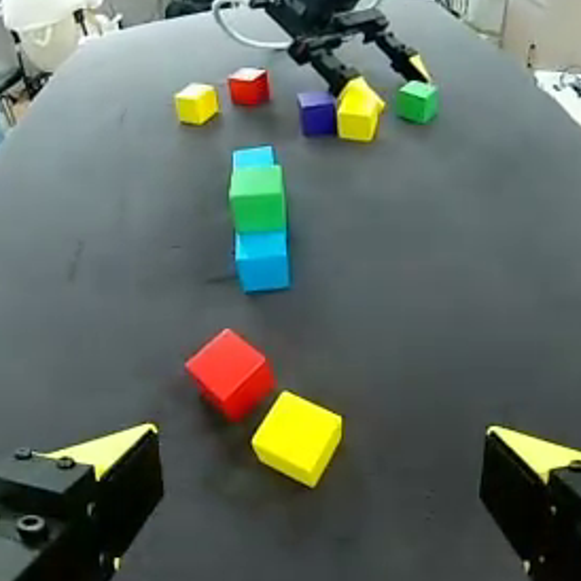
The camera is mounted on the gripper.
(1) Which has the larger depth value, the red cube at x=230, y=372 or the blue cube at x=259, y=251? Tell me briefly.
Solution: The blue cube is deeper.
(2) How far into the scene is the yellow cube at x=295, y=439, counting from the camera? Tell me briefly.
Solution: I'd say 19.1 centimetres.
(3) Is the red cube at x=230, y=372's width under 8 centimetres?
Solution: yes
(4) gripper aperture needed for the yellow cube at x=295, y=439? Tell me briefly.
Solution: About 3.4 centimetres, judging by the image.
